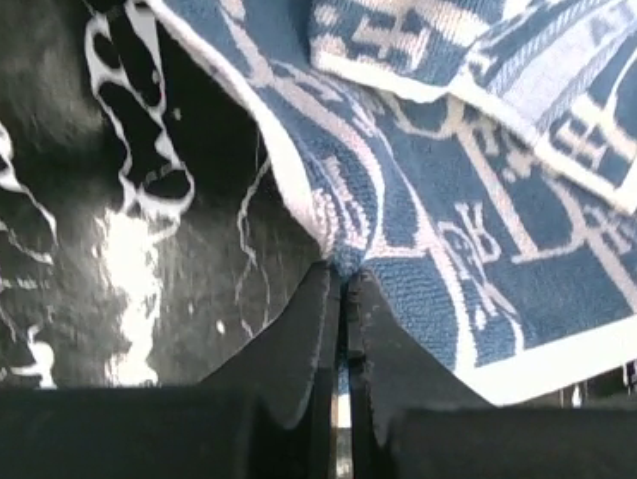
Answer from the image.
Prompt: Depth to the point at [292, 78], please.
Response: Estimated at 192 millimetres.

Prompt: Can you tell how far the point at [210, 28] is from the camera?
Response: That's 185 millimetres.

Prompt: Checking: how far is the point at [90, 45] from the point at [210, 153]?
Response: It comes to 54 millimetres.

Prompt: If I'm looking through this camera, how far away is the point at [253, 349]?
Response: Approximately 95 millimetres.

Prompt: the depth at the point at [90, 45]?
Response: Somewhere near 215 millimetres.

Prompt: What depth does the camera see the point at [210, 153] at?
Response: It's about 243 millimetres away.

Prompt: Relative to the camera, is the point at [313, 208] farther off than the point at [313, 316]?
Response: yes

